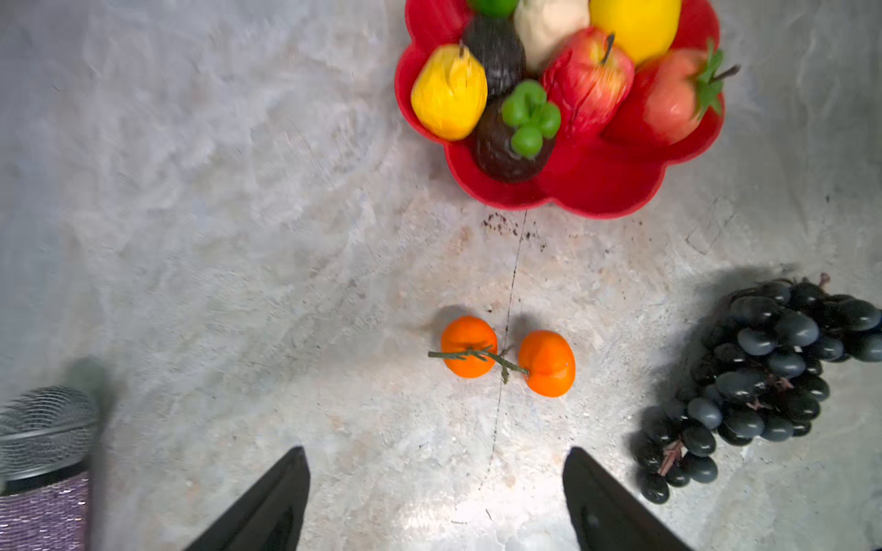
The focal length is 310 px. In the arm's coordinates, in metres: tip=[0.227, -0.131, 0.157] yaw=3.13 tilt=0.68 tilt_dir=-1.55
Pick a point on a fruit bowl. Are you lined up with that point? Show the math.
Fruit bowl: at (602, 178)
Where the gripper would land if lowered straight down: (436, 396)
Offset right in the image ≈ 0.134 m
Offset up in the image ≈ 0.159 m
Image right, in the arm's axes = (cos(yaw), sin(yaw)) = (cos(3.13), sin(3.13)) = (-1.000, 0.012)
Image up, in the arm's axes = (-sin(yaw), cos(yaw)) = (-0.012, -1.000)
Move = offset right · image right + offset up · image up = 0.134 · (-1.000, 0.012) + 0.159 · (-0.012, -1.000) = (-0.136, -0.157) m
Target = tip + move = (0.227, -0.131) + (-0.136, -0.157) = (0.091, -0.288) m
Distance to move = √((-0.136)² + (-0.157)²) = 0.208 m
Lined up (within 0.02 m)? 0.208 ≥ 0.02, so no
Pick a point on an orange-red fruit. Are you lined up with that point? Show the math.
Orange-red fruit: at (546, 358)
Where the gripper would land if lowered straight down: (436, 396)
Offset right in the image ≈ 0.076 m
Offset up in the image ≈ 0.027 m
Image right, in the arm's axes = (cos(yaw), sin(yaw)) = (cos(3.13), sin(3.13)) = (-1.000, 0.012)
Image up, in the arm's axes = (-sin(yaw), cos(yaw)) = (-0.012, -1.000)
Move = offset right · image right + offset up · image up = 0.076 · (-1.000, 0.012) + 0.027 · (-0.012, -1.000) = (-0.076, -0.026) m
Target = tip + move = (0.227, -0.131) + (-0.076, -0.026) = (0.151, -0.157) m
Distance to move = √((-0.076)² + (-0.026)²) = 0.080 m
Lined up (within 0.02 m)? 0.080 ≥ 0.02, so no
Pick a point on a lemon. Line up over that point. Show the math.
Lemon: at (448, 92)
Where the gripper would land if lowered straight down: (436, 396)
Offset right in the image ≈ 0.010 m
Offset up in the image ≈ 0.192 m
Image right, in the arm's axes = (cos(yaw), sin(yaw)) = (cos(3.13), sin(3.13)) = (-1.000, 0.012)
Image up, in the arm's axes = (-sin(yaw), cos(yaw)) = (-0.012, -1.000)
Move = offset right · image right + offset up · image up = 0.010 · (-1.000, 0.012) + 0.192 · (-0.012, -1.000) = (-0.012, -0.192) m
Target = tip + move = (0.227, -0.131) + (-0.012, -0.192) = (0.215, -0.323) m
Distance to move = √((-0.012)² + (-0.192)²) = 0.192 m
Lined up before the move (within 0.02 m)? 0.192 ≥ 0.02, so no
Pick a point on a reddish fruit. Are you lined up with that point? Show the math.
Reddish fruit: at (589, 77)
Where the gripper would land if lowered straight down: (436, 396)
Offset right in the image ≈ 0.108 m
Offset up in the image ≈ 0.204 m
Image right, in the arm's axes = (cos(yaw), sin(yaw)) = (cos(3.13), sin(3.13)) = (-1.000, 0.012)
Image up, in the arm's axes = (-sin(yaw), cos(yaw)) = (-0.012, -1.000)
Move = offset right · image right + offset up · image up = 0.108 · (-1.000, 0.012) + 0.204 · (-0.012, -1.000) = (-0.110, -0.203) m
Target = tip + move = (0.227, -0.131) + (-0.110, -0.203) = (0.117, -0.334) m
Distance to move = √((-0.110)² + (-0.203)²) = 0.231 m
Lined up (within 0.02 m)? 0.231 ≥ 0.02, so no
